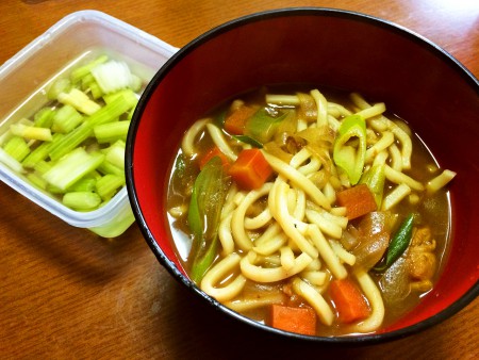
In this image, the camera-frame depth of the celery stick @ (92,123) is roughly 0.376 m.
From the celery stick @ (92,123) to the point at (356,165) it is 0.128 m.
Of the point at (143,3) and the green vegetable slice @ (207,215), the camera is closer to the green vegetable slice @ (207,215).
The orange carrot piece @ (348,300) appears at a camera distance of 0.302 m.
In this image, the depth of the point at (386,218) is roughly 0.318 m.
